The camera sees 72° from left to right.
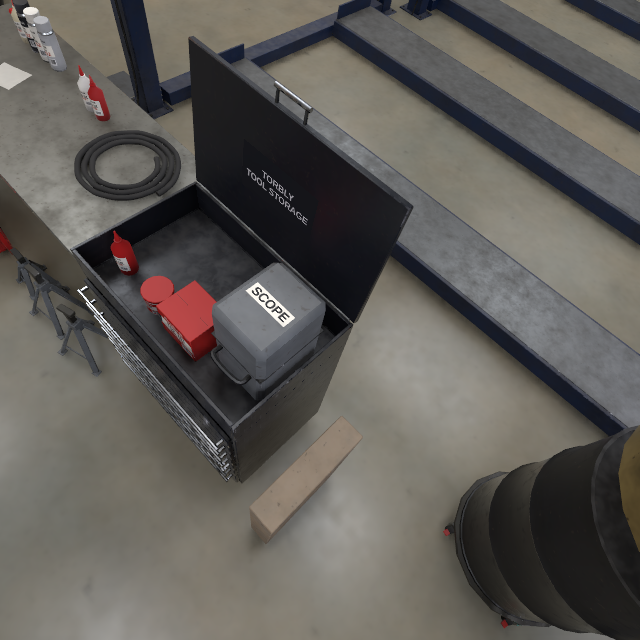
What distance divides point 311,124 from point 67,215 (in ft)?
6.453

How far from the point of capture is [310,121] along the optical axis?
10.209 ft

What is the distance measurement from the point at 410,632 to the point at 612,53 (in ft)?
18.114

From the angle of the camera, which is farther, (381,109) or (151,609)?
(381,109)

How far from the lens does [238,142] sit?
4.129 feet

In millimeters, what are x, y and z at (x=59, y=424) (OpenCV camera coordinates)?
(-1222, 490, 2045)

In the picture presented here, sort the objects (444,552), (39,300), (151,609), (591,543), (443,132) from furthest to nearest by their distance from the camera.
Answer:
(443,132)
(39,300)
(444,552)
(151,609)
(591,543)

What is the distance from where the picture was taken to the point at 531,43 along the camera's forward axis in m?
4.068

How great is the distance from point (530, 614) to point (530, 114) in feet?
11.336

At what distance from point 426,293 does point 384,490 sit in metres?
1.203

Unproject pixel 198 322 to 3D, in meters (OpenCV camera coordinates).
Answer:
(-0.353, 0.007, 1.266)

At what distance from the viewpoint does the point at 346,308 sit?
52.50 inches

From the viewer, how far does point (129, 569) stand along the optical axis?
180.5cm

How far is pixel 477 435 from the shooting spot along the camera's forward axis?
228.5 centimetres

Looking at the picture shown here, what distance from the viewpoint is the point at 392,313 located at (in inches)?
101.86

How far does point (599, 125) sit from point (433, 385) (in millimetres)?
3108

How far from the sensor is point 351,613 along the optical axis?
1830mm

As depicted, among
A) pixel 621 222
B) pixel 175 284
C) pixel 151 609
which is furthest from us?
pixel 621 222

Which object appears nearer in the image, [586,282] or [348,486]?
[348,486]

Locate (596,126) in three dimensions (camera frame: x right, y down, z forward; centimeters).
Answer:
(241.8, -169.2, 381.0)

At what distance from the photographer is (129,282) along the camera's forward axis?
146.0 centimetres

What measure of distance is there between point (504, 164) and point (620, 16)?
2967mm
